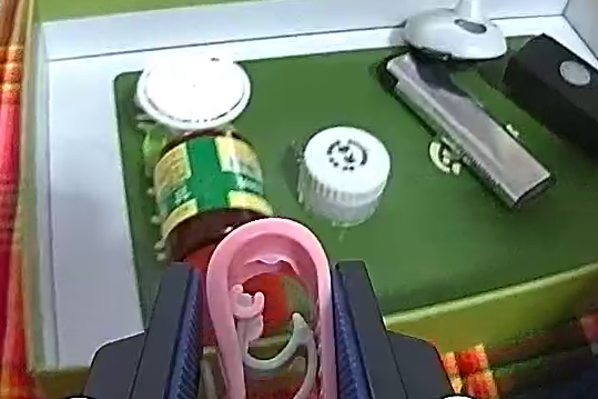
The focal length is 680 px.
To reach the brown bottle located at 213,191, the white cap located at 346,169 would have to move horizontally in the image, toward the left.
In this shot, the vertical image direction of the white cap located at 346,169 with respect to the black flashlight located at 585,105 is down.
Considering only the image's vertical axis, the way the brown bottle located at 213,191 lies from the black flashlight located at 585,105 is down.
The horizontal direction the white cap located at 346,169 must move in the image to reach the black flashlight located at 585,105 is right.
Given the location of the brown bottle located at 213,191, the move that brings the green box located at 523,295 there in camera terms is 0.080 meters to the left, 0.026 meters up and 0.017 meters forward.
